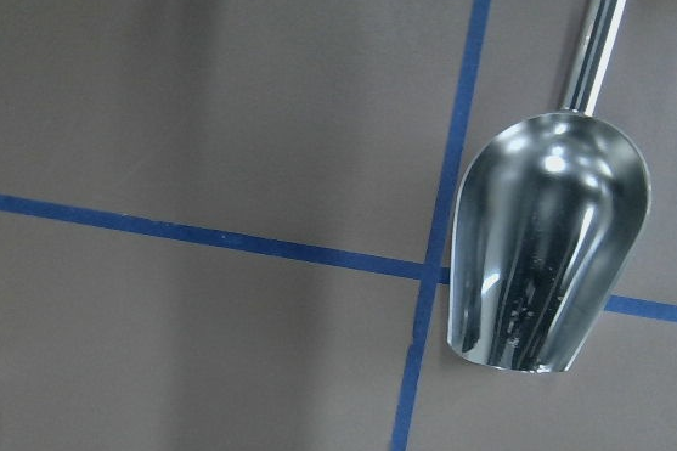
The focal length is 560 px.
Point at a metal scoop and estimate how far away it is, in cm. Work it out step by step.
Location: (552, 199)
Edges: (484, 148), (642, 223)
Span in the image = sqrt((642 - 484)^2 + (223 - 148)^2) = 175 px
Actual span: about 9.1 cm
Distance from the camera = focal length * actual span / span in the image = 560 * 9.1 / 175 = 29.1 cm
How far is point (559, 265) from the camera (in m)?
0.304
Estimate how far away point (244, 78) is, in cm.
33.0
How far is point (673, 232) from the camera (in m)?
0.329
